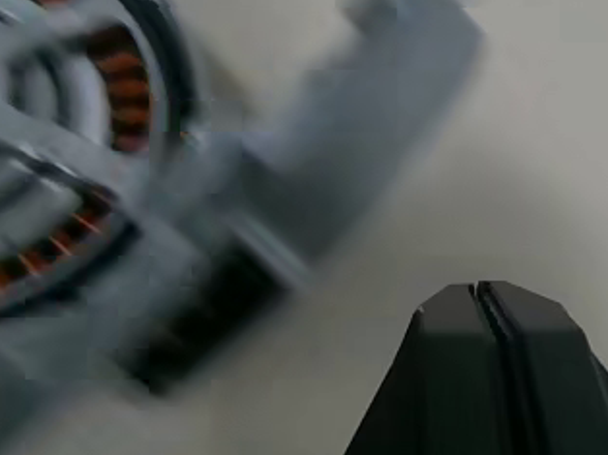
Give the depth of the surface at (x=33, y=111) relative to the camera. A rough figure will do.

130 millimetres

Give the depth of the surface at (x=28, y=221) relative to the camera. A rough figure will do.

117 millimetres

Give the depth of the surface at (x=597, y=444) relative to the camera. A rough figure will do.

62 millimetres

Give the depth of the surface at (x=117, y=242) relative to the camera. A rough figure will do.

116 millimetres

